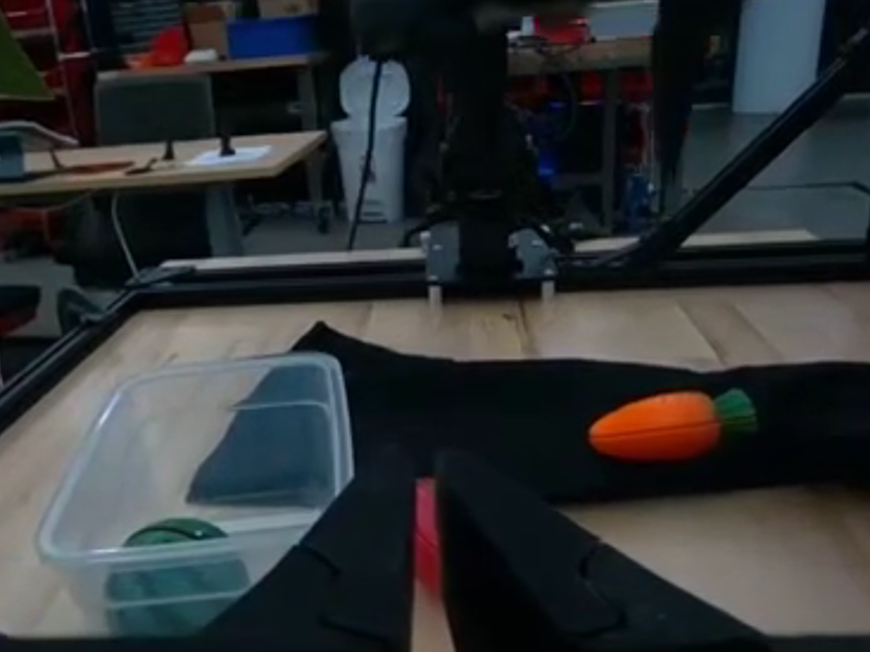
**Question:** Estimate the straight-line distance from the gripper tips to the carrot at (664, 429).
**Answer:** around 37.3 cm

